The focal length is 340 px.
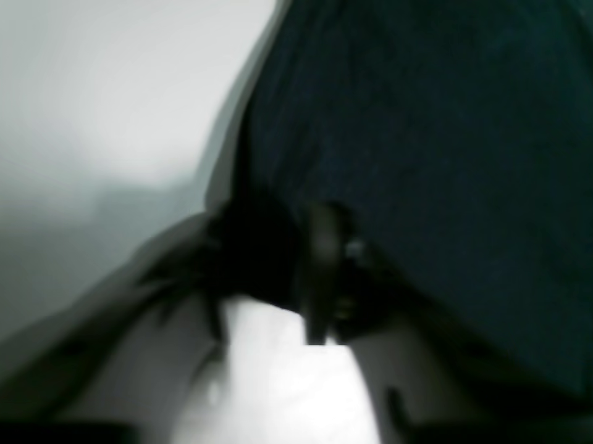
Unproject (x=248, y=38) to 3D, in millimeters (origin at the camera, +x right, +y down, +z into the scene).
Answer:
(-21, -80, 145)

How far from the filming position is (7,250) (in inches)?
3.84

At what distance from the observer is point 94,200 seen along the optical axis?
0.11 metres

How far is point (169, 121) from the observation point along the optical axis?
4.89 inches

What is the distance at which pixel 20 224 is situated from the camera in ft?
0.33

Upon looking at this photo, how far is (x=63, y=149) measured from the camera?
0.357ft

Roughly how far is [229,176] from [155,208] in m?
0.03

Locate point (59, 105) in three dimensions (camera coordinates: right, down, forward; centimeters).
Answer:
(-8.2, -4.1, 11.1)

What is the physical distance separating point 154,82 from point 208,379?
110 mm

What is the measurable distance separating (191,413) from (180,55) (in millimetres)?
132

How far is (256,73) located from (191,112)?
0.03 metres

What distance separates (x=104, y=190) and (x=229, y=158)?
0.04m

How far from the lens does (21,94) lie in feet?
0.35

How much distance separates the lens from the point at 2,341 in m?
0.09

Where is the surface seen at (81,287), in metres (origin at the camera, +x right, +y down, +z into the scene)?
(-0.069, 0.021, 0.103)

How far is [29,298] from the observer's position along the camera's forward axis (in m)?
0.10

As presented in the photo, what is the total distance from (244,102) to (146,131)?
4.0 centimetres

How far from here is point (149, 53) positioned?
12.7cm
